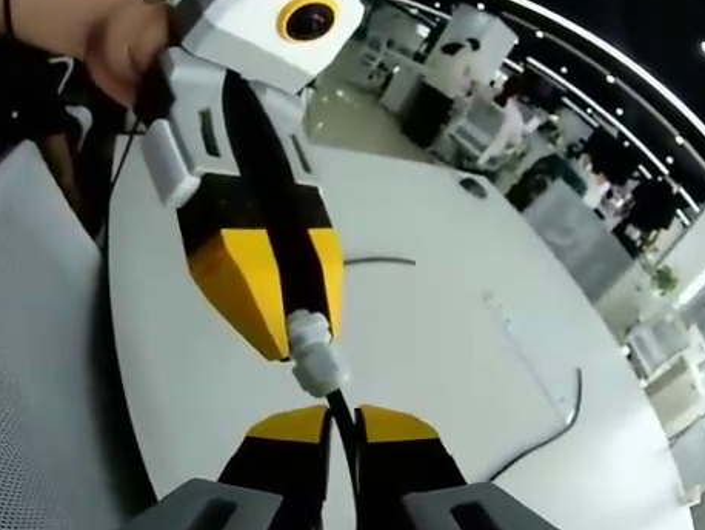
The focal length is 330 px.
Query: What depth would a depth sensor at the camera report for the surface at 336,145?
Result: 247.4 cm
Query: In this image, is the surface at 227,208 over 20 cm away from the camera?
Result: no
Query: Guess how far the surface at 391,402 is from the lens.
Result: 34.1 cm
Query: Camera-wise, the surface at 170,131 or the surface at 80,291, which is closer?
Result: the surface at 170,131
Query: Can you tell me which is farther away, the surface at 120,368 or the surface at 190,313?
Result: the surface at 190,313
